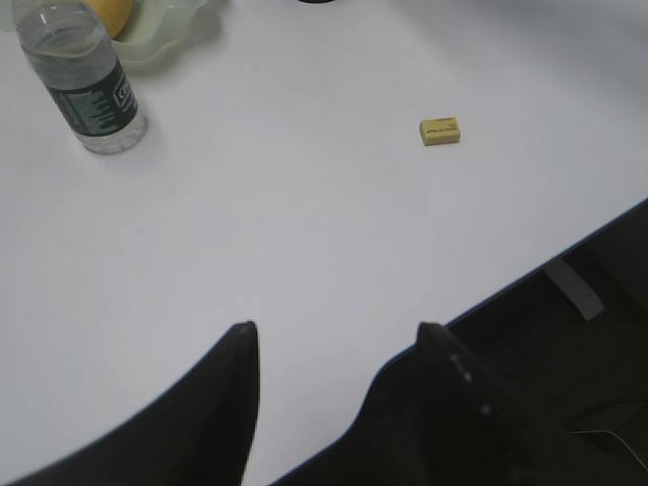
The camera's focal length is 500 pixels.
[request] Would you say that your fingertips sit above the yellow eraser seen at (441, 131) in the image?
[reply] no
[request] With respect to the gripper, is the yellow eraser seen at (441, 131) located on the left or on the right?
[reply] right
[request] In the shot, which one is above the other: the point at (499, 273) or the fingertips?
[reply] the point at (499, 273)
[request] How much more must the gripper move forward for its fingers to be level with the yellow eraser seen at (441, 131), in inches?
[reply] 13.5 inches
